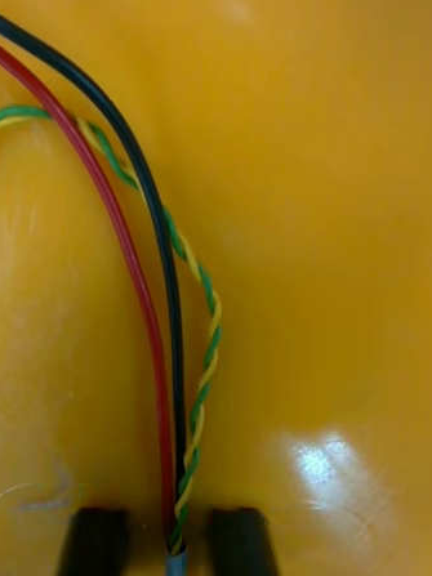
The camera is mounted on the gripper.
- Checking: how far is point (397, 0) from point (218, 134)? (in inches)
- 1.1 in.
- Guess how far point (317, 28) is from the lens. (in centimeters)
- 6.7 cm.
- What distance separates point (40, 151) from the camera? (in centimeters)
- 7.0 cm.
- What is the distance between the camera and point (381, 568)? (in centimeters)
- 10.9 cm.
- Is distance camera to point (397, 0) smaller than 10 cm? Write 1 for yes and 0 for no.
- 1
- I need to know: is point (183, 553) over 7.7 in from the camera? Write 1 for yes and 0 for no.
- 0
